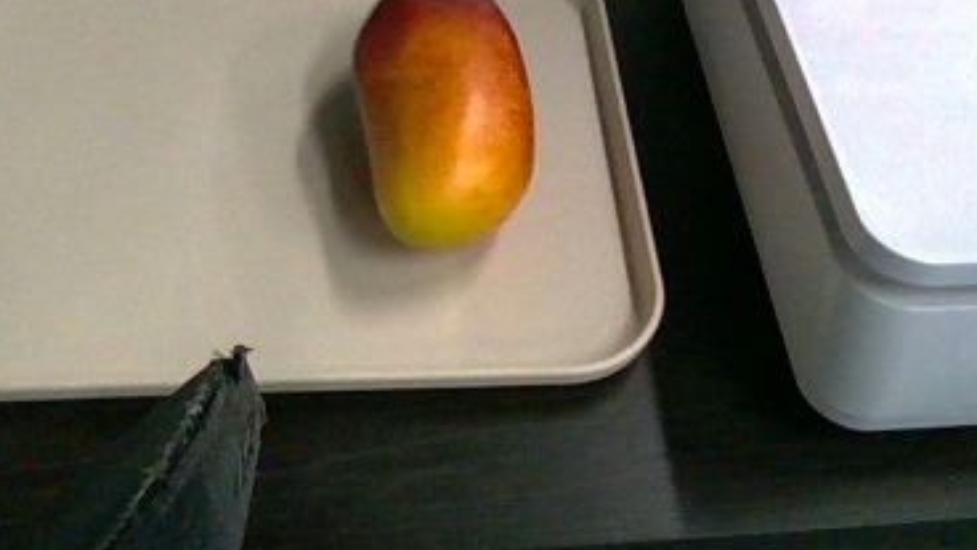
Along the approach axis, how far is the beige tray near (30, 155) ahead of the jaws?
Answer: 25 centimetres.
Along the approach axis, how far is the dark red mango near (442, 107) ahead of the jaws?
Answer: 23 centimetres.
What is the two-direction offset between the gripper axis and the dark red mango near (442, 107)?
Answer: Left 5 centimetres, then down 10 centimetres.
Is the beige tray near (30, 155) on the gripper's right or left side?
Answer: Left.
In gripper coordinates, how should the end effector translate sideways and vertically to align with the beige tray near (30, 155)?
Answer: Left 21 centimetres, then down 13 centimetres.
